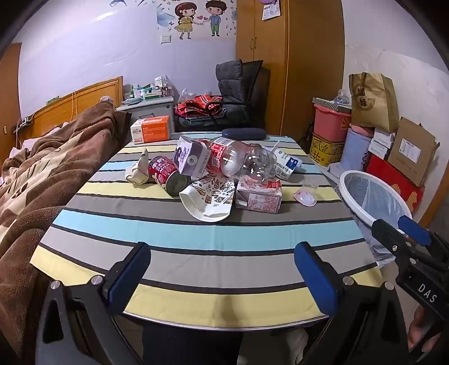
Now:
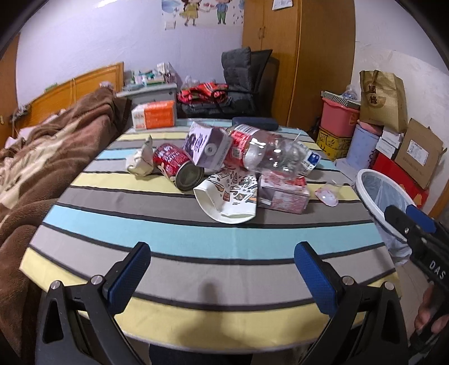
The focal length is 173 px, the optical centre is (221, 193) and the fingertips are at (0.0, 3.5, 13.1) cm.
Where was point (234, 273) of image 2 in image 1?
[210, 262]
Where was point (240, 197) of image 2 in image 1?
[219, 200]
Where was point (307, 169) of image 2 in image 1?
[286, 173]
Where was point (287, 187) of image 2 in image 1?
[261, 189]
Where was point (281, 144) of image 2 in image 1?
[255, 152]
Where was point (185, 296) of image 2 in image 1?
[168, 279]
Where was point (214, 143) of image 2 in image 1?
[195, 155]
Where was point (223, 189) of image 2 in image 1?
[204, 193]
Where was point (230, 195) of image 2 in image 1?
[211, 198]
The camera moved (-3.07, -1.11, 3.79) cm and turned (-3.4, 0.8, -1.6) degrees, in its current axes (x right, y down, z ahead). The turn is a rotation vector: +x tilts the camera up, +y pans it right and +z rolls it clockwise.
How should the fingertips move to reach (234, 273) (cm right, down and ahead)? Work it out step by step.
In image 1: (210, 262)
Lens distortion: small
Without the rotation = (210, 262) rotated by (3.4, -0.8, 1.6) degrees = (206, 250)
Shift in x = 206 - 234 = -28 px
Pixels from centre = 206 - 221 = -15 px
Depth = (focal length * move right - pixels from centre * move ahead) / shift = (173 * (-3.07) - (-15) * 3.79) / (-28) = (-531.11 - (-56.85)) / (-28) = -474.26 / (-28) = 16.9 cm
Right of the camera: about 1.3 cm
Down from the camera: about 8.4 cm
Offset = (right, down, depth) - fingertips = (1.3, 8.4, 16.9) - (0.0, 3.5, 13.1) = (1.3, 4.9, 3.8) cm
If I closed now, would that point be between the fingertips? no
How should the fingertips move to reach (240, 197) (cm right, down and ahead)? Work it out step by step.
In image 1: (219, 200)
Lens distortion: small
Without the rotation = (219, 200) rotated by (3.4, -0.8, 1.6) degrees = (217, 190)
Shift in x = 217 - 240 = -23 px
Pixels from centre = 217 - 221 = -4 px
Depth = (focal length * move right - pixels from centre * move ahead) / shift = (173 * (-3.07) - (-4) * 3.79) / (-23) = (-531.11 - (-15.16)) / (-23) = -515.95 / (-23) = 22.4 cm
Right of the camera = (x - centre x) * depth / focal length = (240 - 221) * 22.4 / 173 = 2.5 cm
Down from the camera = (y - centre y) * depth / focal length = (197 - 193) * 22.4 / 173 = 0.5 cm
Offset = (right, down, depth) - fingertips = (2.5, 0.5, 22.4) - (0.0, 3.5, 13.1) = (2.5, -3.0, 9.3) cm
If I closed now, would that point be between the fingertips? no
